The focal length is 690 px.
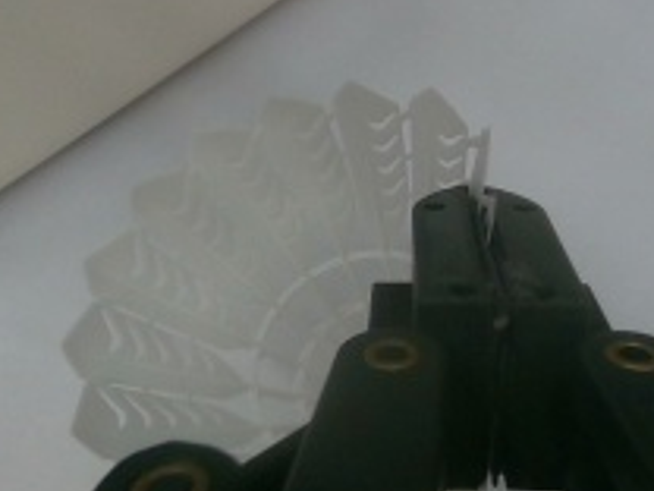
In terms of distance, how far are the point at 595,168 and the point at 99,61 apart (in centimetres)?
15.3

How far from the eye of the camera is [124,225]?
20.7 cm

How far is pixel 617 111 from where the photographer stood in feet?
0.733

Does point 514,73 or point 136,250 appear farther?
point 514,73

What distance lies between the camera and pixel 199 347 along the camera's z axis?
168 mm

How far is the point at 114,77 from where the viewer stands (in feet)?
0.652

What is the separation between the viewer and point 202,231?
17.4 cm

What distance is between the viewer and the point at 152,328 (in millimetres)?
169

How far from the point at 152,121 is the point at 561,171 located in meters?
0.131

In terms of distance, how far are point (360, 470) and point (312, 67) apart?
19.0 centimetres

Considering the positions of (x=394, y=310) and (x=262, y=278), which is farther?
(x=262, y=278)

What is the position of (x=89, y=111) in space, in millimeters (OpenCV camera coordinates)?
(-67, -39, 203)

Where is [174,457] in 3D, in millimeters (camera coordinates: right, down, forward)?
(-13, 19, 64)

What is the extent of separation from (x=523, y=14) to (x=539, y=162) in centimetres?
6.5

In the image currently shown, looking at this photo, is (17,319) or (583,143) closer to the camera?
(17,319)

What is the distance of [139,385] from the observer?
0.165m

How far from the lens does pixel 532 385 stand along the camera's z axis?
77mm

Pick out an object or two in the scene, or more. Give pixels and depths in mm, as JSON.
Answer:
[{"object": "shuttlecock", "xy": [243, 291], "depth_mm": 172}]
